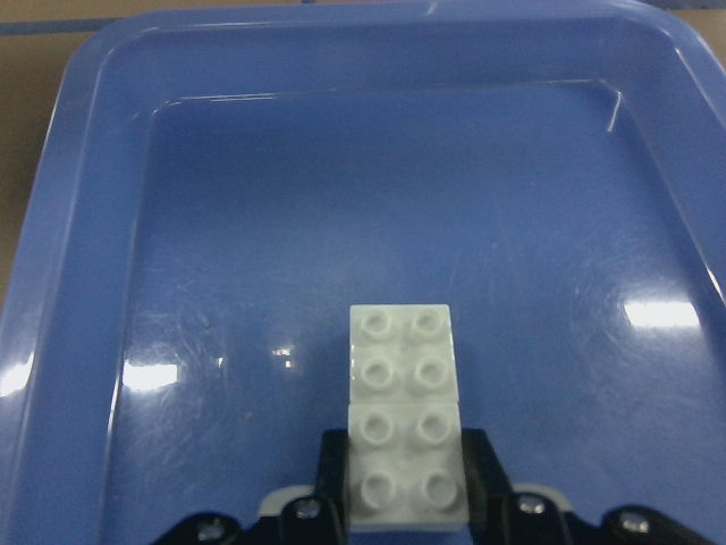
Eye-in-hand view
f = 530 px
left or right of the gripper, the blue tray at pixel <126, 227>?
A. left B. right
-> A
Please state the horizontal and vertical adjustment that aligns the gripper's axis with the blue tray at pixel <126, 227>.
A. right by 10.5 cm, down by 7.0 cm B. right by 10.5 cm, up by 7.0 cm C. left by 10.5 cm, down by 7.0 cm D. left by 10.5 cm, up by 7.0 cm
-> D
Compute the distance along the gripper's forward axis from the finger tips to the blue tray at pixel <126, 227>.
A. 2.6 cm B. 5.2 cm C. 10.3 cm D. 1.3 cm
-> B
